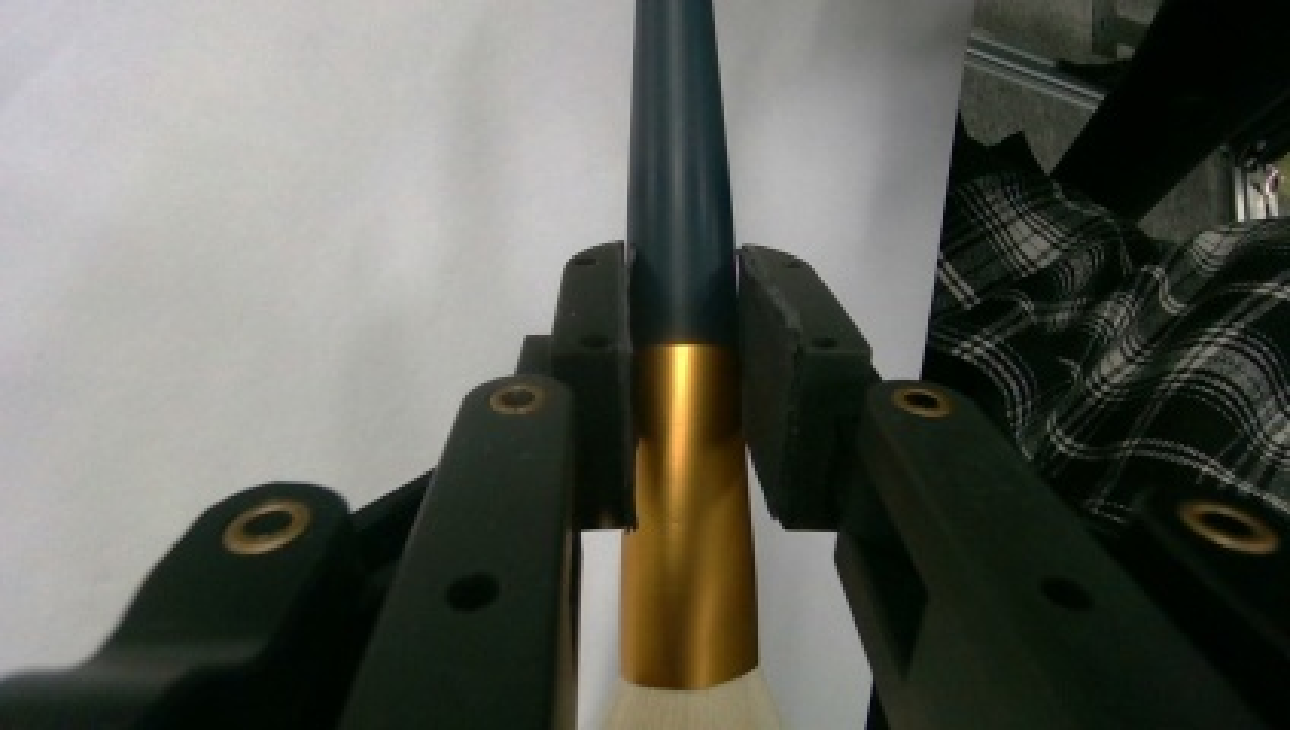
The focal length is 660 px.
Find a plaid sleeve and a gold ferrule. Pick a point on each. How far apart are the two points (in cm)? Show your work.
Plaid sleeve: at (1108, 336), depth ~ 24.2 cm
Gold ferrule: at (686, 631), depth ~ 8.7 cm
Gap in the image plane ~ 17.2 cm
Depth gap = 24.2 - 8.7 = 15.5 cm
Total distance = sqrt(gap in the image plane**2 + depth gap**2) = sqrt(17.2**2 + 15.5**2) = 23.2 cm
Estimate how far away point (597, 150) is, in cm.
21.0
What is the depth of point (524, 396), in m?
0.074
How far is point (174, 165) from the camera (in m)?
0.189
